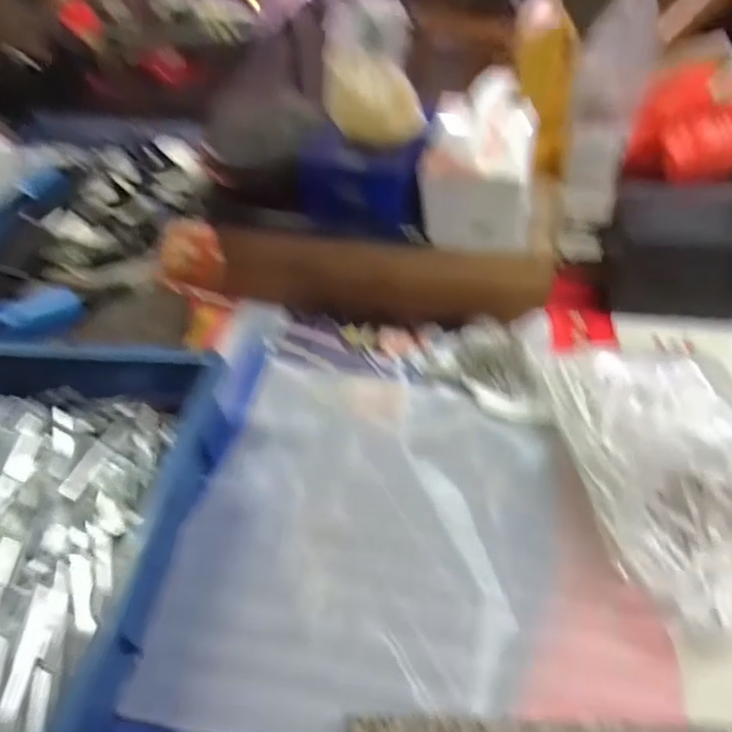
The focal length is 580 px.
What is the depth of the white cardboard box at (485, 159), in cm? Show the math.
Edge pixels: (487, 68), (478, 251)
True size ≈ 16.5 cm
Size in the image = √((487 - 478)² + (251 - 68)²) = 183 px
Distance from the camera = focal length · true size / size in the image = 580 · 16.5 / 183 = 52.3 cm
